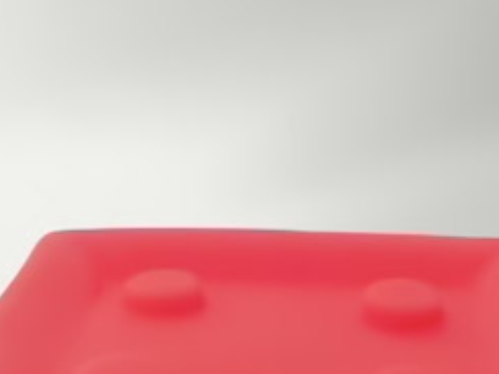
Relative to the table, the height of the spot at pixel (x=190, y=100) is 0 cm.
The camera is 25 cm above the table.
